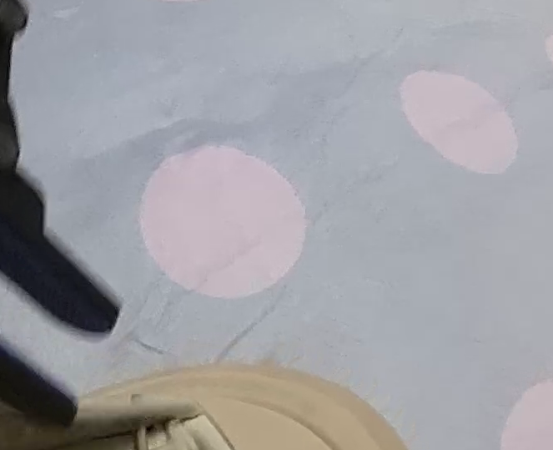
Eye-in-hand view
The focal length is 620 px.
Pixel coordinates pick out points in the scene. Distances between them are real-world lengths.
(1) How far is pixel (x=372, y=176) to pixel (x=160, y=160)?
Solution: Between pixel (x=372, y=176) and pixel (x=160, y=160), the distance is 99mm.
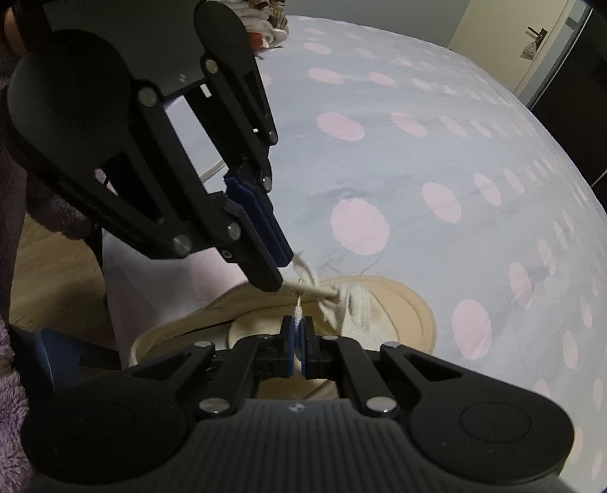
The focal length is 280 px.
(2) How far is pixel (x=319, y=288) to pixel (x=157, y=333)?
Solution: Between pixel (x=319, y=288) and pixel (x=157, y=333), the distance is 105mm.
